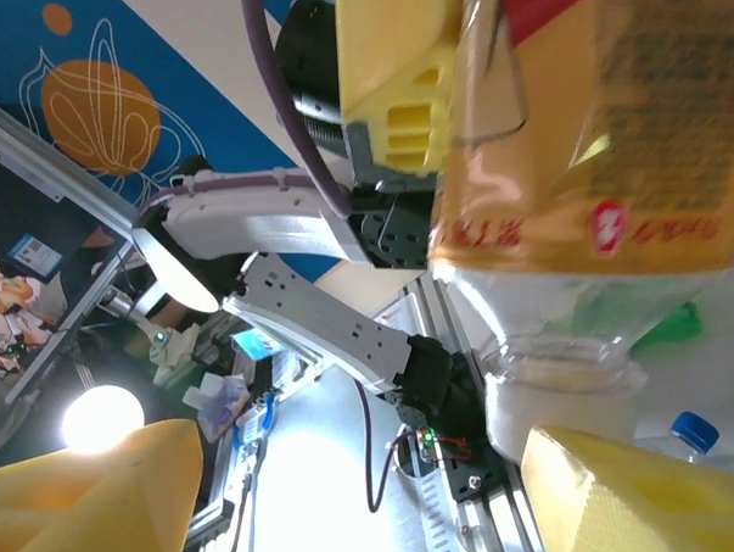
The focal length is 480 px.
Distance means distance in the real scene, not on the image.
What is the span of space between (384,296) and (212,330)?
0.481 meters

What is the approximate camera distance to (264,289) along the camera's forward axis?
466 mm

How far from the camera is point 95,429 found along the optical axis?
2.598ft

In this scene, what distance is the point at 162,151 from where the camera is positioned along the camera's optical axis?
694mm

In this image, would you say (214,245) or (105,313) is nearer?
(214,245)

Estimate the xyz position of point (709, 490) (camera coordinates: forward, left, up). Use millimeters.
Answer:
(67, -48, -30)

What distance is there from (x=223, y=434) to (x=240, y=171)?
57.1 centimetres

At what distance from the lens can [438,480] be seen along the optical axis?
0.586 meters

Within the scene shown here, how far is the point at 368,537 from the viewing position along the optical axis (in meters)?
0.607

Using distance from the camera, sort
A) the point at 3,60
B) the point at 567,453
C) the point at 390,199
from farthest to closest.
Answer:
the point at 3,60
the point at 390,199
the point at 567,453

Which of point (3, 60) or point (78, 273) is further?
point (78, 273)

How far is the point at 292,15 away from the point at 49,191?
74.2 cm

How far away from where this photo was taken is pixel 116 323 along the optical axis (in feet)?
2.983

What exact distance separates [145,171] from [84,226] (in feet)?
0.650

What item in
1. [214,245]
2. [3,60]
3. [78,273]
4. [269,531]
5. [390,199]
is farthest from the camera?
[78,273]

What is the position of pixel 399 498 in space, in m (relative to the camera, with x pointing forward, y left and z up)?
(0.609, -0.042, -0.284)

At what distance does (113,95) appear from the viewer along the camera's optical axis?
644 millimetres

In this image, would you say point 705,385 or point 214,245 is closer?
point 214,245

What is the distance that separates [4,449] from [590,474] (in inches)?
105.48

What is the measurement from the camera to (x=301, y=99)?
23.0 centimetres

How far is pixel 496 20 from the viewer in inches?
2.91

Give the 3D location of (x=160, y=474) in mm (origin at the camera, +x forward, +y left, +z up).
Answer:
(74, 32, -31)

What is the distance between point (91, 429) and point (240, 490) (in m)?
0.269
